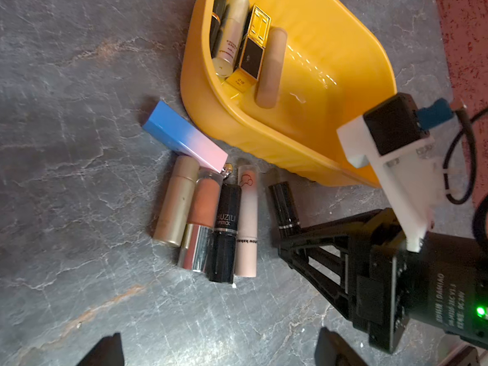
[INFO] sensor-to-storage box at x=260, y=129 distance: 19.9 centimetres.
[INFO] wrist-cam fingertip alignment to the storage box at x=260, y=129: 2.9 centimetres to the right / 3.4 centimetres up.
